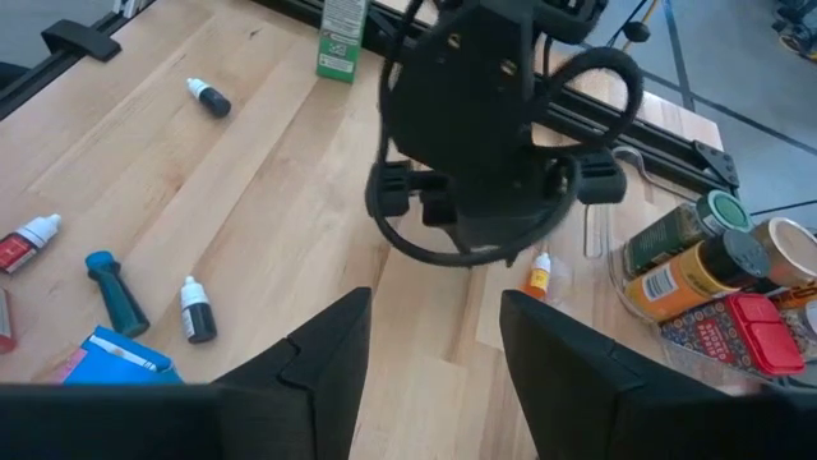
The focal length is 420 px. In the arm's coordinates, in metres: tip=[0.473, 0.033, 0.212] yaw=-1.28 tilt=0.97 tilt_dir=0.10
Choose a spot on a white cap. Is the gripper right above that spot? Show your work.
White cap: pixel (38, 230)
Going straight down, the gripper lands at: (334, 426)
Gap right in the image ≈ -0.219 m
Gap up in the image ≈ 0.112 m
Image right, in the arm's axes = (cos(yaw), sin(yaw)) = (cos(-1.28), sin(-1.28)) = (0.287, -0.958)
Image up, in the arm's axes = (-sin(yaw), cos(yaw)) = (0.958, 0.287)
Move = gap right × image right + gap up × image up = -0.219 × (0.287, -0.958) + 0.112 × (0.958, 0.287) = (0.044, 0.242) m
Target = tip + move = (0.473, 0.033) + (0.044, 0.242) = (0.517, 0.275) m
Length of the move = √(0.044² + 0.242²) = 0.246 m
Lined up (within 0.02 m)? 0.246 ≥ 0.02, so no
